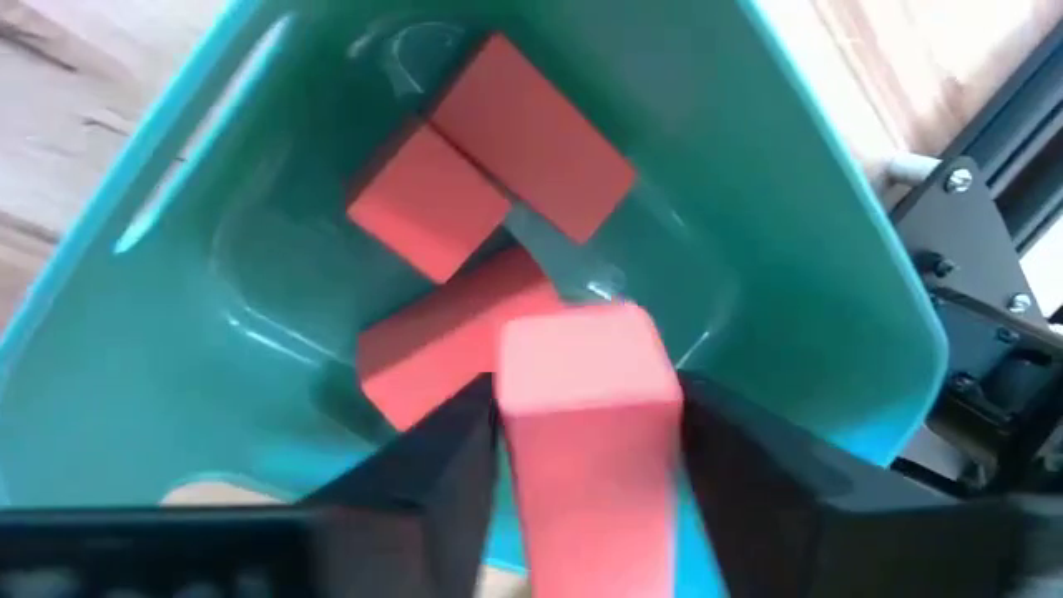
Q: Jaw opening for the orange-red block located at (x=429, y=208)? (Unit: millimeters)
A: 30 mm
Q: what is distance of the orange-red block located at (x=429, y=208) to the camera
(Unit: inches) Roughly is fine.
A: 5 in
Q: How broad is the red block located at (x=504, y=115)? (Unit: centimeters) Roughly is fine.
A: 3 cm
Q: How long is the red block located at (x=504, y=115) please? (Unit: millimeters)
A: 57 mm
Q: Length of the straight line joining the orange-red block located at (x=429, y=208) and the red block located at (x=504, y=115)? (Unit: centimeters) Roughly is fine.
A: 3 cm
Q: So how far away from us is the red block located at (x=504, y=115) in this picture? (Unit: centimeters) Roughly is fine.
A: 14 cm
